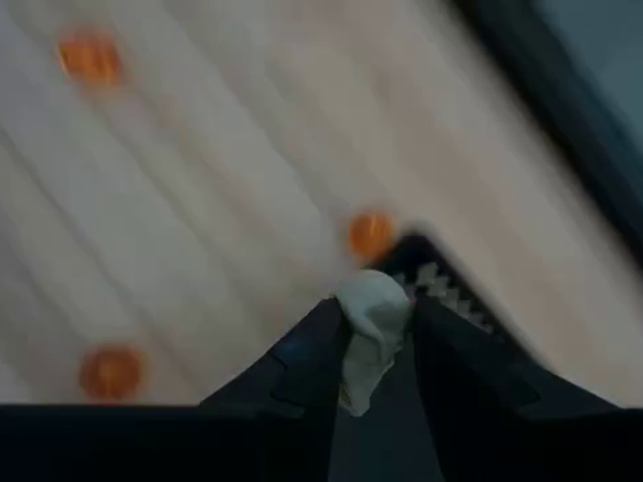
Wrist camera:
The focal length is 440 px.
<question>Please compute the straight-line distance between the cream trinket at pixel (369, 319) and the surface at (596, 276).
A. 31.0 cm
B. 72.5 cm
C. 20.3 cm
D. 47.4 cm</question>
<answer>C</answer>
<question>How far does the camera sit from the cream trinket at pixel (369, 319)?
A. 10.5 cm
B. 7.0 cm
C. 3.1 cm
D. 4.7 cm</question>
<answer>A</answer>
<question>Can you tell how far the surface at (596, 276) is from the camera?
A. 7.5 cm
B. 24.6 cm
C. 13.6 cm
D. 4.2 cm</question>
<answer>B</answer>
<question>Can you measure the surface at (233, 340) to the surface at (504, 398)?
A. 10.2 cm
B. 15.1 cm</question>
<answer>B</answer>
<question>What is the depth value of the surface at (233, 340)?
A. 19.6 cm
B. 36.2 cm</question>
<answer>A</answer>
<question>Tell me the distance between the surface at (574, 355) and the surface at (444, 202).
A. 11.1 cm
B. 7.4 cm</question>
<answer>A</answer>
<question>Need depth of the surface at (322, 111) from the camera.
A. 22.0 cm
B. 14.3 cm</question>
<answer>A</answer>
